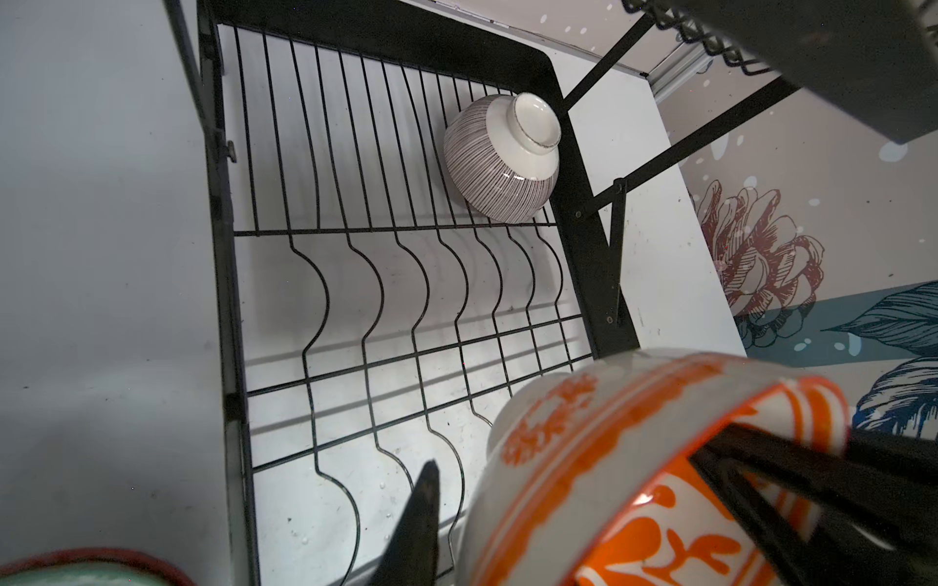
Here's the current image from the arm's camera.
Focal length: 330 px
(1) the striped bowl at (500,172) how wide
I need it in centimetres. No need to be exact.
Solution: About 10 centimetres, judging by the image.
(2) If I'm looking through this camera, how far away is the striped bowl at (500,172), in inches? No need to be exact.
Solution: Somewhere near 10 inches.
